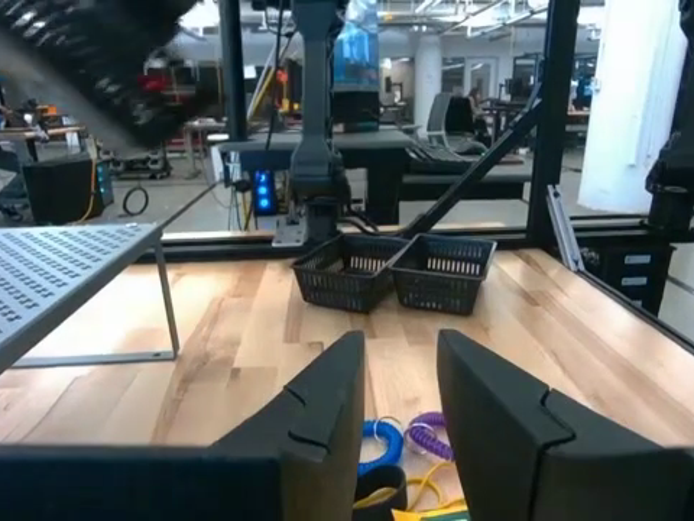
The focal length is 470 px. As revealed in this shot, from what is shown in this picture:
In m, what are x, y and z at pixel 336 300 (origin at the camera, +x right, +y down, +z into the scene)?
(-0.013, 0.049, 0.572)

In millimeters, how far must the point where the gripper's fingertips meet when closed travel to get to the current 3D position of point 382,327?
422

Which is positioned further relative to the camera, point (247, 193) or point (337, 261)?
point (247, 193)

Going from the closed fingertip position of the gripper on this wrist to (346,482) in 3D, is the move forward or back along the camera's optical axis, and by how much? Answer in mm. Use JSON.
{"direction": "back", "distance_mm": 35}

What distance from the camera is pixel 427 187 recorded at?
1118 mm

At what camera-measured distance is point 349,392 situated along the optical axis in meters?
0.074

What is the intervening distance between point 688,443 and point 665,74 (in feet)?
12.974

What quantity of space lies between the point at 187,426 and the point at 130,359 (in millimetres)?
137

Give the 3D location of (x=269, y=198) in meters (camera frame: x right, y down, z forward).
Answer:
(-0.192, -0.153, 1.180)

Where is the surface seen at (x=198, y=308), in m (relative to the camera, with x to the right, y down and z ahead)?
(-0.185, 0.061, 0.590)

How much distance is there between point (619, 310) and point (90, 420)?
565mm

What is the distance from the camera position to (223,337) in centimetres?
51.2

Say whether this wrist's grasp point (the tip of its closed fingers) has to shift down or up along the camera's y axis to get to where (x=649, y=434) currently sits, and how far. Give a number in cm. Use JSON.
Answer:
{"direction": "down", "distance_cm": 11.1}

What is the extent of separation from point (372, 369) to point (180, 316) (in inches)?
10.21

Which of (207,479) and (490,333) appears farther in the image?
(490,333)

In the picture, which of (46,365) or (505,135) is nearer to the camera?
(46,365)

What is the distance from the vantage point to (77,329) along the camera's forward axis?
541mm

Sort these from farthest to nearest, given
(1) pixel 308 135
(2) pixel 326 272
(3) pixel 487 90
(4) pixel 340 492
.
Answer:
(3) pixel 487 90 > (1) pixel 308 135 > (2) pixel 326 272 > (4) pixel 340 492

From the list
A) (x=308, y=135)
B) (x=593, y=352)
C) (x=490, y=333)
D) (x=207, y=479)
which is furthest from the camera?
(x=308, y=135)

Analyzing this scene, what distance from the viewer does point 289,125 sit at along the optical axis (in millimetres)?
1312

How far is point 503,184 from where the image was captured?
44.42 inches

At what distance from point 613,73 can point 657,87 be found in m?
0.321

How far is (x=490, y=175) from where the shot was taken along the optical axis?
112.5 centimetres

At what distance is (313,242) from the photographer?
770 millimetres

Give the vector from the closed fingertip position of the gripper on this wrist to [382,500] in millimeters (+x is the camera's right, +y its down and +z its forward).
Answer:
(8, 123, 168)

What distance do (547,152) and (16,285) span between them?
2.323 feet

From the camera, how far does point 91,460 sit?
3.5 cm
